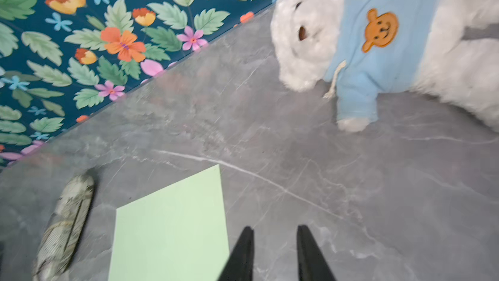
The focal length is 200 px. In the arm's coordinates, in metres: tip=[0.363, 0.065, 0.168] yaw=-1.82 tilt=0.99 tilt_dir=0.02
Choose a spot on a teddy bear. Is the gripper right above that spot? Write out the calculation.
Teddy bear: at (377, 41)
Going straight down, the gripper lands at: (324, 235)
Gap right in the image ≈ 0.087 m
Gap up in the image ≈ 0.169 m
Image right, in the arm's axes = (cos(yaw), sin(yaw)) = (cos(-1.82), sin(-1.82)) = (-0.247, -0.969)
Image up, in the arm's axes = (-sin(yaw), cos(yaw)) = (0.969, -0.247)
Move = gap right × image right + gap up × image up = 0.087 × (-0.247, -0.969) + 0.169 × (0.969, -0.247) = (0.142, -0.126) m
New position = tip + move = (0.363, 0.065) + (0.142, -0.126) = (0.505, -0.061) m
Length of the move = √(0.142² + (-0.126)²) = 0.190 m
Lined up (within 0.02 m)? 0.190 ≥ 0.02, so no
